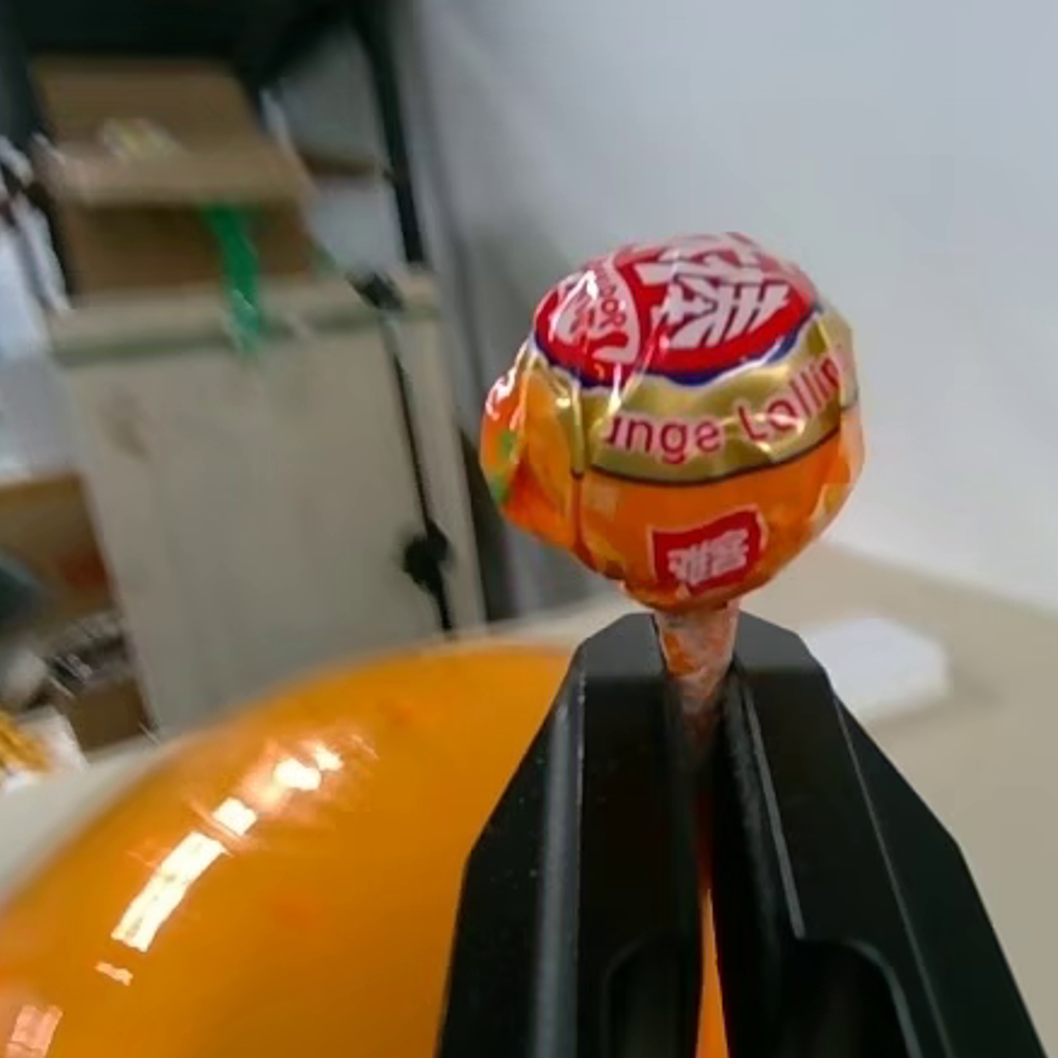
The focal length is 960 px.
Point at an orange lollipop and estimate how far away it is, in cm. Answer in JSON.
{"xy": [670, 419], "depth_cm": 6.8}
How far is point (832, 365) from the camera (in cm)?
7.2
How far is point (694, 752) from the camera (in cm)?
7.8
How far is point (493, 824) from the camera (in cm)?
6.7
